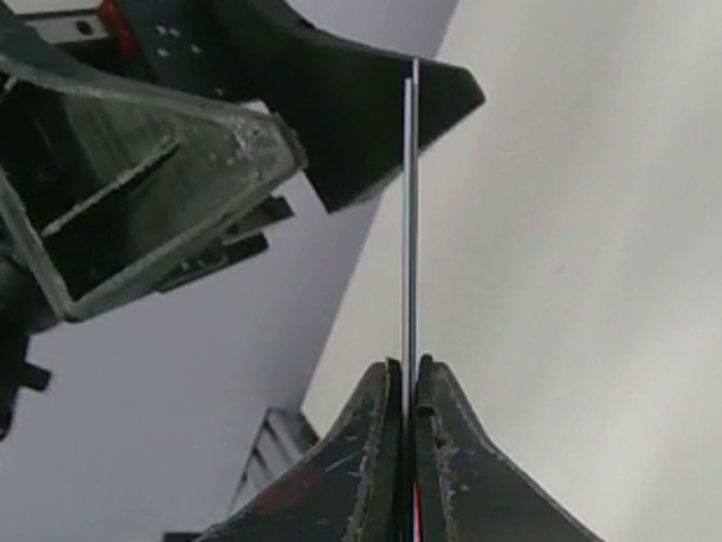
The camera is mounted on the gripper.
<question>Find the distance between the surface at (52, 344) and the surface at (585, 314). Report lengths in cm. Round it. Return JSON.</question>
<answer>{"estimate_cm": 51}</answer>
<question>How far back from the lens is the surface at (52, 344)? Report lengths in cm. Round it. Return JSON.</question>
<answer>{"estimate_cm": 83}</answer>
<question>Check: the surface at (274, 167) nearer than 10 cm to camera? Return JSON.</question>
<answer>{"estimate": false}</answer>
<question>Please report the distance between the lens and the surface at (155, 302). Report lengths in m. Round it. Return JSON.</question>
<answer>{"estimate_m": 0.85}</answer>
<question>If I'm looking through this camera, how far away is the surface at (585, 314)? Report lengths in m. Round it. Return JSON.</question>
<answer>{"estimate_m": 0.51}</answer>
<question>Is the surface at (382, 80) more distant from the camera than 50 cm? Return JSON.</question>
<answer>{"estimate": false}</answer>
